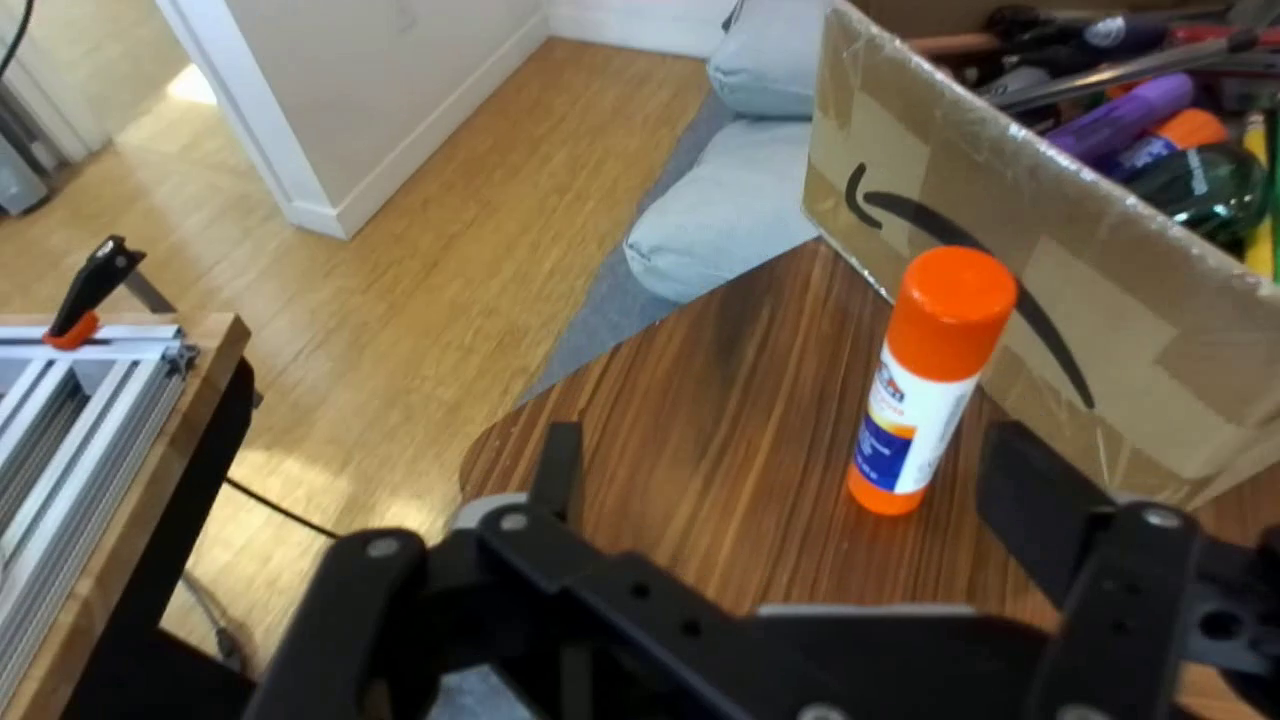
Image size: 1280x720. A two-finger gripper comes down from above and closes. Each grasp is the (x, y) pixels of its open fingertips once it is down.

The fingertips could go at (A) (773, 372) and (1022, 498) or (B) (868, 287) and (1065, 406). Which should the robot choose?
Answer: B

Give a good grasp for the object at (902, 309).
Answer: [[845, 337], [1029, 386]]

